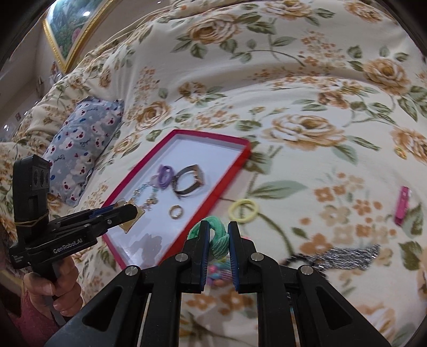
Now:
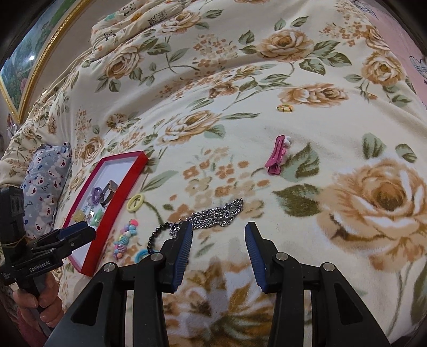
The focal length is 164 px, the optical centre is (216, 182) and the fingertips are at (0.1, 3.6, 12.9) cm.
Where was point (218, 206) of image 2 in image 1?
[359, 247]
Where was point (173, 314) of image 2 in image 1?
out of view
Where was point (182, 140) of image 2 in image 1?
[304, 146]
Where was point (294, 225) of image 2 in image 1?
[406, 276]
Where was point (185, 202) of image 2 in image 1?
[322, 231]
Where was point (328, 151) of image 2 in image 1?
out of view
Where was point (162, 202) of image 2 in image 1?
[289, 223]
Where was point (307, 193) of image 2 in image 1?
[416, 252]
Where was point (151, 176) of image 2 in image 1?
[264, 179]
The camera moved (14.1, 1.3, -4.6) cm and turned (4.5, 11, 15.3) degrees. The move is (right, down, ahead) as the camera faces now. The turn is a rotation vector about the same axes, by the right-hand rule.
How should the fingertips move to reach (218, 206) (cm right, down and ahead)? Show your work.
Match in image 1: (359, 247)
Lens distortion: too large to triangulate
Depth by eye ≈ 18.4 cm
Right of the camera = (x - centre x) × depth / focal length = (218 - 216) × 18.4 / 164 = 0.2 cm
Down from the camera = (y - centre y) × depth / focal length = (206 - 182) × 18.4 / 164 = 2.7 cm
Offset = (right, down, depth) - fingertips = (0.2, 2.7, 18.4) - (0.1, 3.6, 12.9) = (0.1, -0.9, 5.5) cm
Would closing now pinch that exact spot? no
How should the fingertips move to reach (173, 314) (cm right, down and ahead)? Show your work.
Match in image 1: out of view, so can't triangulate
Depth by eye ≈ 11.1 cm
Right of the camera ≈ -4.0 cm
Down from the camera ≈ 12.2 cm
Offset = (right, down, depth) - fingertips = (-4.0, 12.2, 11.1) - (0.1, 3.6, 12.9) = (-4.1, 8.6, -1.8) cm
Would closing now pinch that exact spot? no
